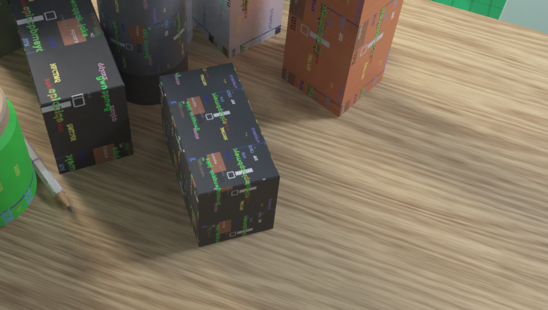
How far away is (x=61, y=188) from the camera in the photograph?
60.4 cm

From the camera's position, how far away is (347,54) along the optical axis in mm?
621

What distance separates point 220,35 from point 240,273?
0.252m

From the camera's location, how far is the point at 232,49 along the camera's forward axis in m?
0.712

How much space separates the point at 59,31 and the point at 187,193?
0.172 metres

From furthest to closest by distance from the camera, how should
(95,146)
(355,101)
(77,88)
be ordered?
(355,101), (95,146), (77,88)

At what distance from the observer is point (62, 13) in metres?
0.612

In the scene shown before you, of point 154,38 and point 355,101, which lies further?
point 355,101

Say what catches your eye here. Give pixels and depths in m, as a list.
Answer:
- box [74,81]: 0.566 m

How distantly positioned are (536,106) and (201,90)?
0.341m

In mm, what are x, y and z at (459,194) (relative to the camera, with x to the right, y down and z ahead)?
(164, 35, 638)

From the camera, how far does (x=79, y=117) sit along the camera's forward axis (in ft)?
1.888

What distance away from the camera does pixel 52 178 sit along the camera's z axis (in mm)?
606

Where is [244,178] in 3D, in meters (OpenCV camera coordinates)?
(-0.022, 0.018, 0.539)

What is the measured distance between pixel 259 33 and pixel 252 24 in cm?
2.1

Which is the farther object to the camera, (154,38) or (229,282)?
(154,38)

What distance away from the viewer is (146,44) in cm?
61.5

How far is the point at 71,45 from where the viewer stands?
0.590 meters
